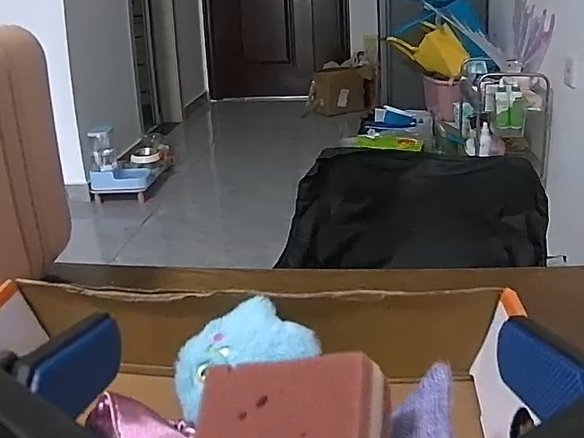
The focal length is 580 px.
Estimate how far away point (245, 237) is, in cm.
242.3
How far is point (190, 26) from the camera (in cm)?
422.9
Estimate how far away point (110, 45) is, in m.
2.95
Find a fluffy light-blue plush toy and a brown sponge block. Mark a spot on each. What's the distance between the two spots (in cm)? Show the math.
Fluffy light-blue plush toy: pixel (251, 333), depth ≈ 31.8 cm
Brown sponge block: pixel (299, 417), depth ≈ 19.4 cm
Difference in the image plane ≈ 2.9 cm
Depth difference = 31.8 - 19.4 = 12.4 cm
Straight-line distance = √(difference in the image plane² + depth difference²) = √(2.9² + 12.4²) = 12.7 cm
